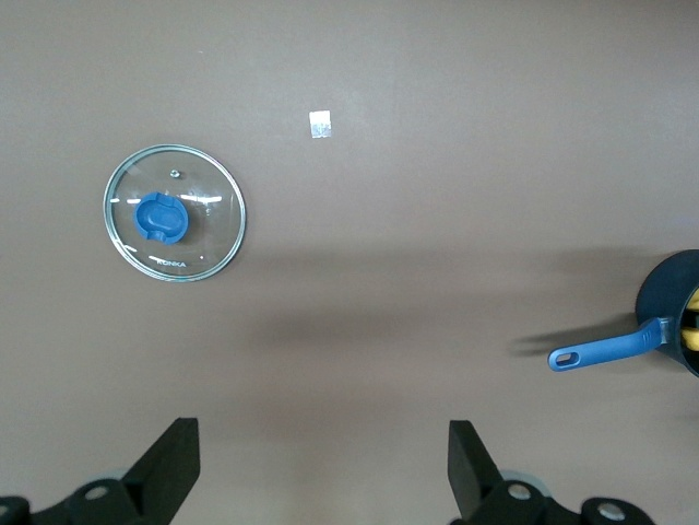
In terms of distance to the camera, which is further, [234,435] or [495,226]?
[234,435]

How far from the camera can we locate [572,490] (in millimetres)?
653

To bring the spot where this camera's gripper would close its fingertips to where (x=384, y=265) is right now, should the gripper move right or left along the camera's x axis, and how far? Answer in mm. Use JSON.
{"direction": "right", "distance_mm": 52}

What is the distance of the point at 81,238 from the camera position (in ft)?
1.722

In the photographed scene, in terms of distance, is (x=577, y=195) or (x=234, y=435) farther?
(x=234, y=435)

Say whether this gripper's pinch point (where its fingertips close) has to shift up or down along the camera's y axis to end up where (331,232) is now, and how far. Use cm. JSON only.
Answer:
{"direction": "up", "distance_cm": 10.7}

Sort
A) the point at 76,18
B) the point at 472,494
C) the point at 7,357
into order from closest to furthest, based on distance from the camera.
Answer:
the point at 472,494 → the point at 76,18 → the point at 7,357

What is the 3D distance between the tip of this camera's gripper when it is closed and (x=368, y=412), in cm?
46.4

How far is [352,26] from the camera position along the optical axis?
0.486 m

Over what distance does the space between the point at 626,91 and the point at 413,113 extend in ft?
0.880

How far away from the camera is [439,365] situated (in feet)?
1.948

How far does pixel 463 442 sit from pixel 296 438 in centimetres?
52.6

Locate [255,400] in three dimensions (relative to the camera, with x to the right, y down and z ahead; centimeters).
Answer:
(-13.7, 18.6, 59.0)

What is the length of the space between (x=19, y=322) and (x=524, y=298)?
0.670 m

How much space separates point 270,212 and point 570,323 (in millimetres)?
439

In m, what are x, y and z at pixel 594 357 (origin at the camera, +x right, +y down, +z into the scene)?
(0.291, 0.108, 0.506)

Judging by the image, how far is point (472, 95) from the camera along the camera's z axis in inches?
20.17

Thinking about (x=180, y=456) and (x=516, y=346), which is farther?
(x=516, y=346)

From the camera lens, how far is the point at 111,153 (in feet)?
1.652

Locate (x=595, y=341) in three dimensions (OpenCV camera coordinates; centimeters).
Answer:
(29.5, 9.1, 51.1)

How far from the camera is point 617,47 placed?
50.8 centimetres

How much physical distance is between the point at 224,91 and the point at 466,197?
0.322m

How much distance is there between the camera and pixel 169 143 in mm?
503

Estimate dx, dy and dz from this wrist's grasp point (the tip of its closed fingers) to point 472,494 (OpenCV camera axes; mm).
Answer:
(44, 2, -46)

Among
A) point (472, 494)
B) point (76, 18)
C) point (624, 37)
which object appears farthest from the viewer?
point (624, 37)

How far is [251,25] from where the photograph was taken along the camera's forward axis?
0.480 metres

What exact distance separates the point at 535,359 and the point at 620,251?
0.187 metres
